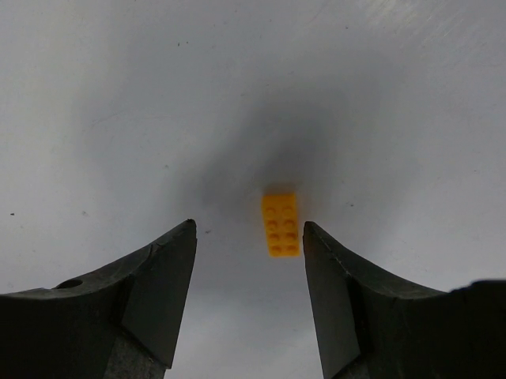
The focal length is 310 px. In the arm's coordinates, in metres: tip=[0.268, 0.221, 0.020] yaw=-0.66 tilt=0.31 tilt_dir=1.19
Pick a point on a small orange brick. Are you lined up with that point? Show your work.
Small orange brick: at (281, 224)
Spot straight below the gripper: (250, 214)
Offset right in the image ~ 0.016 m
Offset up in the image ~ 0.000 m
Image right, in the arm's axes = (cos(yaw), sin(yaw)) = (cos(-0.66), sin(-0.66)) = (0.790, -0.613)
Image up, in the arm's axes = (-sin(yaw), cos(yaw)) = (0.613, 0.790)
Move = offset right * image right + offset up * image up = 0.016 * (0.790, -0.613) + 0.000 * (0.613, 0.790) = (0.013, -0.010) m
New position = tip + move = (0.268, 0.221) + (0.013, -0.010) = (0.281, 0.211) m
Length of the move = sqrt(0.013**2 + (-0.010)**2) = 0.016 m
Lined up (within 0.02 m)? 0.016 < 0.02, so yes
